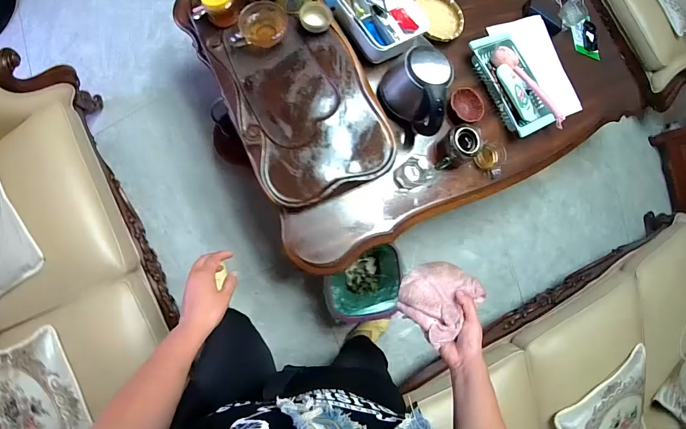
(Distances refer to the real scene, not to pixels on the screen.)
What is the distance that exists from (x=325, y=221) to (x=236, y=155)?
454 mm

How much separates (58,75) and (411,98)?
3.403 feet

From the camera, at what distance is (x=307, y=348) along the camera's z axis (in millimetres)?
1320

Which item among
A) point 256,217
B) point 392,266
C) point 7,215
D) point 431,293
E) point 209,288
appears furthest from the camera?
point 256,217

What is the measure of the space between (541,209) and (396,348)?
2.759 ft

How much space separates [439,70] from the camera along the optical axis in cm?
73.1

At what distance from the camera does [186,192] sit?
132.1 centimetres

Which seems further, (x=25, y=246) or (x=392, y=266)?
(x=392, y=266)

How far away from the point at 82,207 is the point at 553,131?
4.245ft

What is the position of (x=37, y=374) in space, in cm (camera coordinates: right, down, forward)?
(-76.6, 40.8, 67.4)

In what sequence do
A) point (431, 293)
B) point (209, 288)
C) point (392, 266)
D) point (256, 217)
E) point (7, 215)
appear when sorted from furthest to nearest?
point (256, 217) > point (392, 266) > point (7, 215) > point (431, 293) > point (209, 288)

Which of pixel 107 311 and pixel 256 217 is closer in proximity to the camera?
pixel 107 311

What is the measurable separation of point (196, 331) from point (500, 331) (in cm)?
110.4

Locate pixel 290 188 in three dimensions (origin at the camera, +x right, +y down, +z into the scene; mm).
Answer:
(-113, -57, 816)

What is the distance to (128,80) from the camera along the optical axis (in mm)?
1299

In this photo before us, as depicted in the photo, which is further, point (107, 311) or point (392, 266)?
point (392, 266)

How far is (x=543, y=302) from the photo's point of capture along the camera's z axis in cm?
124.4

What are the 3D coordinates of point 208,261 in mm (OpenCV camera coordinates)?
(-205, 71, 552)

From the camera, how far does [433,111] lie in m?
0.74

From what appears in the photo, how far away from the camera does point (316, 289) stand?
53.64 inches

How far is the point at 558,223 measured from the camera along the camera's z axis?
4.825ft

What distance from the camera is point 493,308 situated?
147.5cm

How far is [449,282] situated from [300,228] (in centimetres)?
37.2
